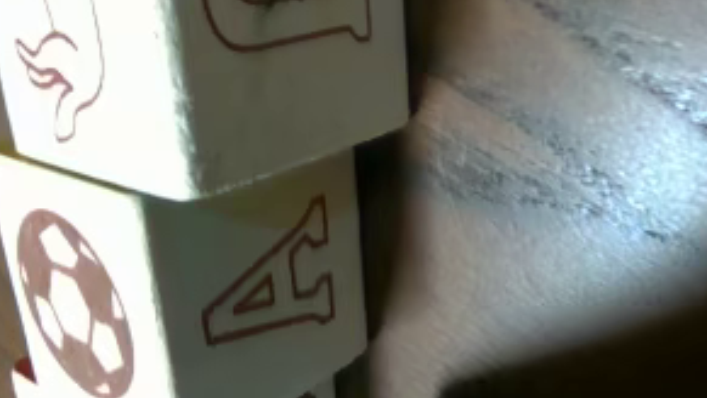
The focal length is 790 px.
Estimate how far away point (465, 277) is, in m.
0.086
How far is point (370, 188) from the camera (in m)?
0.091
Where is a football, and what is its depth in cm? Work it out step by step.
Position in the image: (69, 285)
Endpoints: (28, 214), (120, 396)
Span in the image = sqrt((120 - 28)^2 + (396 - 214)^2) = 204 px
Physical span ≈ 2.1 cm
Distance from the camera = focal length * physical span / span in the image = 790 * 2.1 / 204 = 8.1 cm
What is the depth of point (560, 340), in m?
0.081
